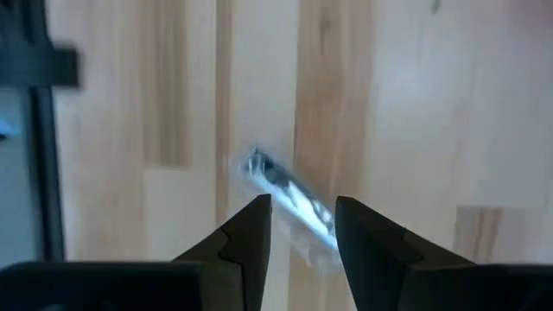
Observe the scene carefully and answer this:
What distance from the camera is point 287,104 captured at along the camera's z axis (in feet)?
0.49

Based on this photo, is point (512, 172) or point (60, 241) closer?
point (512, 172)

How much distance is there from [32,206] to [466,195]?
0.25 meters

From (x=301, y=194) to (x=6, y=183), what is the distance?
0.18 metres

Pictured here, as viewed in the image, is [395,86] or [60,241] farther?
[60,241]

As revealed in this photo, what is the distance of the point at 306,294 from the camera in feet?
0.54

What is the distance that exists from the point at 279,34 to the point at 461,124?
0.11 metres

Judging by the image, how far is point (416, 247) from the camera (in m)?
0.07

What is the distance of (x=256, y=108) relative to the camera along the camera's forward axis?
152 millimetres

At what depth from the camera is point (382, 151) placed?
14.9cm

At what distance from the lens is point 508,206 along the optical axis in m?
0.15

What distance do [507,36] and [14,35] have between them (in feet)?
0.85

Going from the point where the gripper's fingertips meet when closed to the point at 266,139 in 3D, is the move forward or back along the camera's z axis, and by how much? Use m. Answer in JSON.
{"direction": "forward", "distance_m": 0.045}

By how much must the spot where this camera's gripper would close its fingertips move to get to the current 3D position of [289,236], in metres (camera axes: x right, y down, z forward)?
(-0.004, 0.027, 0.051)

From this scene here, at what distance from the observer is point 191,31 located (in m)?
0.15

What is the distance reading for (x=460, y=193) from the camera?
0.15m

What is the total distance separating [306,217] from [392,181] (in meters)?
0.05

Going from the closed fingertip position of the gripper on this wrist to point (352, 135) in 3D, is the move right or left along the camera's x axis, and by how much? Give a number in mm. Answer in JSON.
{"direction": "right", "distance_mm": 30}

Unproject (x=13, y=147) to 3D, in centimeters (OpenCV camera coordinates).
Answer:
(-15.9, -0.6, 16.7)

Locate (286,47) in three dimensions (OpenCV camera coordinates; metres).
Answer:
(0.004, -0.057, 0.147)

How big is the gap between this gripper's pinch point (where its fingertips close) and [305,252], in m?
0.06

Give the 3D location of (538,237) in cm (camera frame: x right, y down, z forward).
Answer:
(13.8, 4.3, 14.8)

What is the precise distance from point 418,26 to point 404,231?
11.5cm

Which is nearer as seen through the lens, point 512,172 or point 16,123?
point 512,172

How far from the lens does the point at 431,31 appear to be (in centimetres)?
14.0
